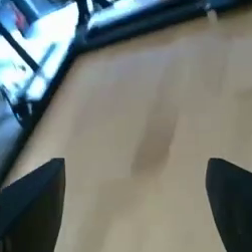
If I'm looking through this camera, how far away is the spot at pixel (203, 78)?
About 47 centimeters

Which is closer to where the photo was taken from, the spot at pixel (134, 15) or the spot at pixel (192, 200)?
The spot at pixel (192, 200)

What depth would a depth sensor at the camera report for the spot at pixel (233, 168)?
About 10 centimeters

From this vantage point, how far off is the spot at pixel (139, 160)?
About 42 centimeters

